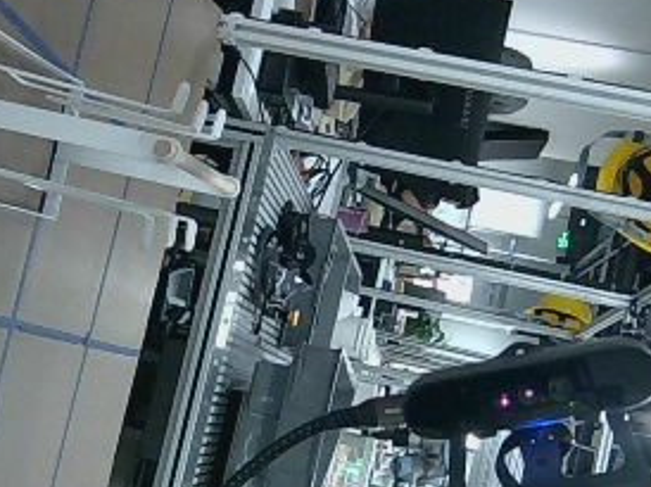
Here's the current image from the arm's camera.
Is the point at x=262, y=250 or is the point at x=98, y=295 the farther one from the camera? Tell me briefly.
Looks like the point at x=262, y=250.
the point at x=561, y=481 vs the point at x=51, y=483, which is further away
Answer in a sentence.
The point at x=51, y=483, it's more distant.
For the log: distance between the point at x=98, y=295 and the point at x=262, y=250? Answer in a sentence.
I get 0.9 m.
